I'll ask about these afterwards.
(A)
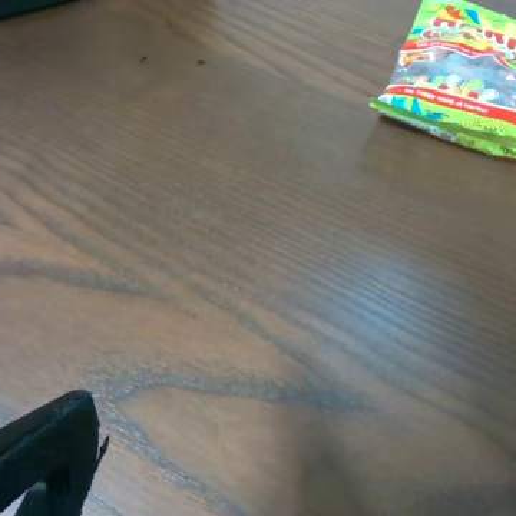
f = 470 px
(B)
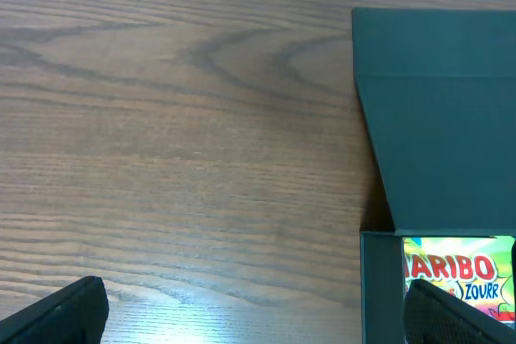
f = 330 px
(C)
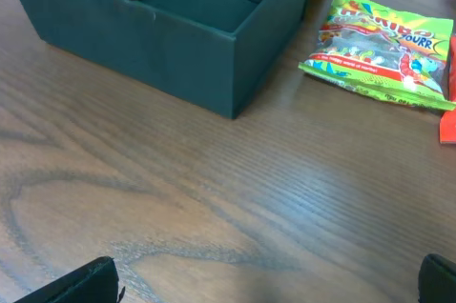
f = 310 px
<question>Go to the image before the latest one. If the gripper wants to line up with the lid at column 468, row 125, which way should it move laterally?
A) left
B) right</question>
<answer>B</answer>
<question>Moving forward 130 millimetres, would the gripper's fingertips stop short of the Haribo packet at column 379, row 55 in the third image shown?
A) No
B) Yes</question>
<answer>B</answer>
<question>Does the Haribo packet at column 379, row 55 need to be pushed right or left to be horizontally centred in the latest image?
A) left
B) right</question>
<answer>A</answer>
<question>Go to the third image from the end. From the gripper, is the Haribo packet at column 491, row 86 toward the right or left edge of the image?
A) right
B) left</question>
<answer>A</answer>
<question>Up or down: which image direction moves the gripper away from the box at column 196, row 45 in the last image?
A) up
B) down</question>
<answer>B</answer>
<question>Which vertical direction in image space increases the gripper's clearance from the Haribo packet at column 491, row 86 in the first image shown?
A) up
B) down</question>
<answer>B</answer>
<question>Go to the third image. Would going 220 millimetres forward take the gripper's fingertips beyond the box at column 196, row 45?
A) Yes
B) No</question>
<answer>A</answer>
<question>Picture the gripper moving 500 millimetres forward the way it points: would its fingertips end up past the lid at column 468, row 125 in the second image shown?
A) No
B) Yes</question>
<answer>B</answer>
